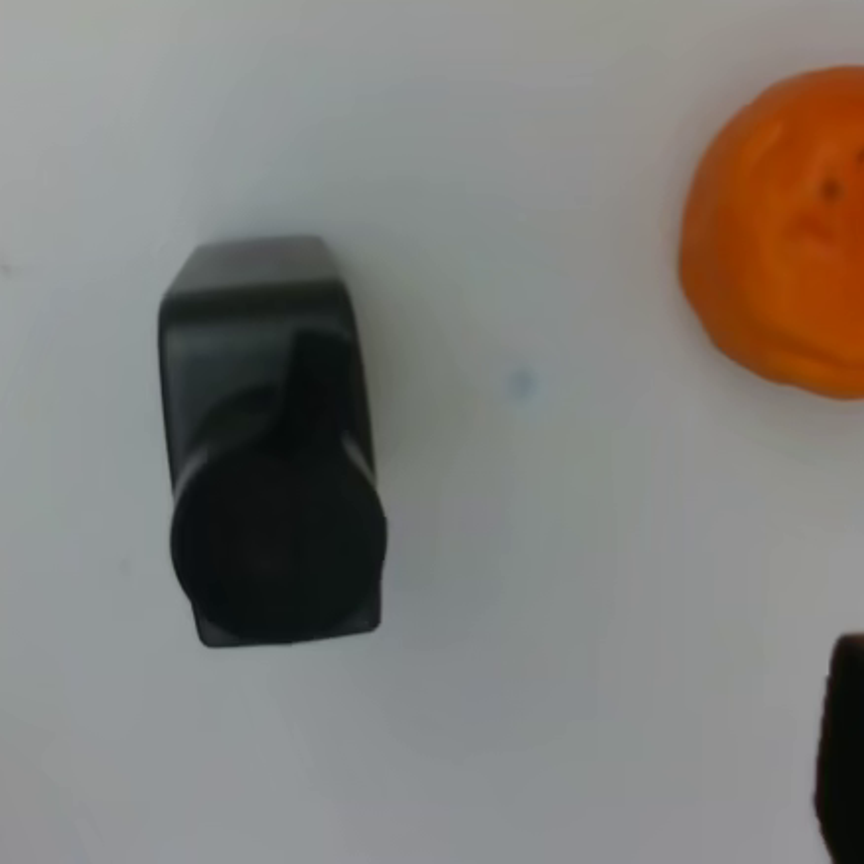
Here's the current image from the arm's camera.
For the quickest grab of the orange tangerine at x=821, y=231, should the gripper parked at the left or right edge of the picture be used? Right
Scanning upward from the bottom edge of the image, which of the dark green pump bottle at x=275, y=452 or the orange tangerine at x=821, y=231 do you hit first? The dark green pump bottle
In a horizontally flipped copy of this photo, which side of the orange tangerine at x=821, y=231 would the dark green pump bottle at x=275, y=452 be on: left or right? Right
